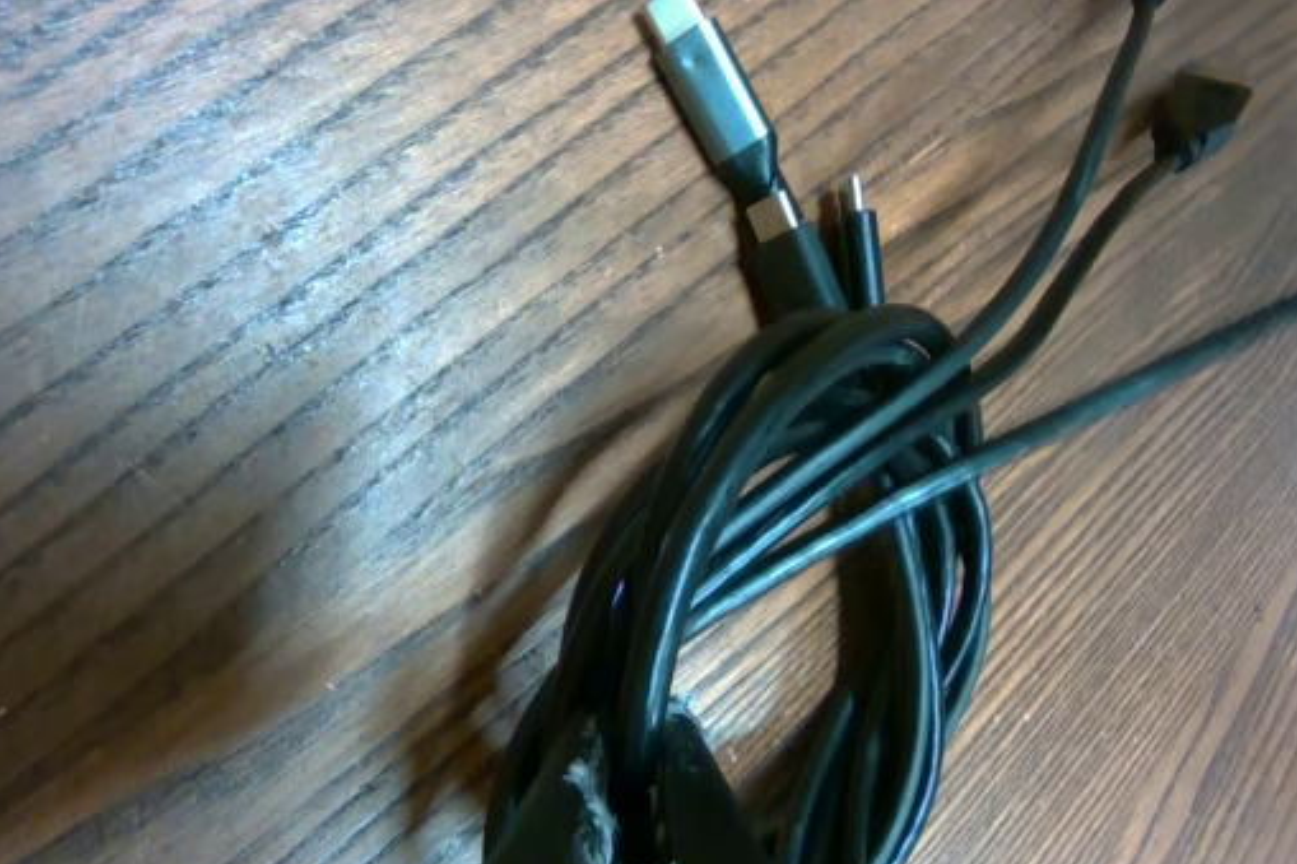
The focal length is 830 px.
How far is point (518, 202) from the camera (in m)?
0.13
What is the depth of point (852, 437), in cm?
13.5
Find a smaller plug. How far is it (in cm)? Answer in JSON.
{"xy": [1201, 103], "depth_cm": 20.0}
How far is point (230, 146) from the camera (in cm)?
10.8
